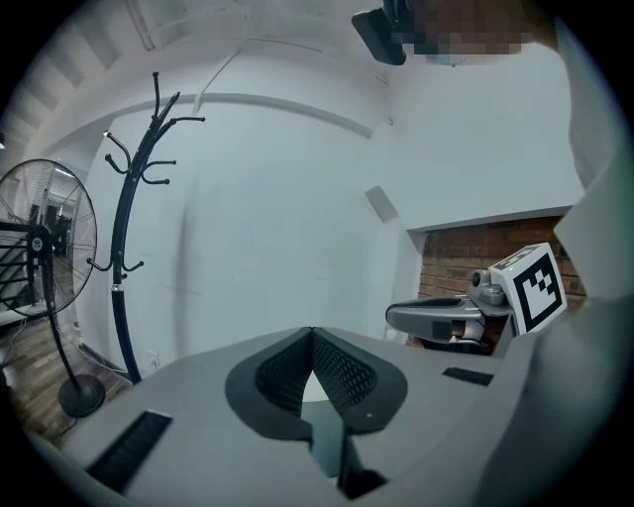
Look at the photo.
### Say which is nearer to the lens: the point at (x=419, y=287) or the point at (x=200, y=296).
the point at (x=200, y=296)

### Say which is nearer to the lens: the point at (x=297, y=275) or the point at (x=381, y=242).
the point at (x=297, y=275)

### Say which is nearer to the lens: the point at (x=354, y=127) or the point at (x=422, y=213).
the point at (x=422, y=213)

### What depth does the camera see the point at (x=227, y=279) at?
about 0.697 m

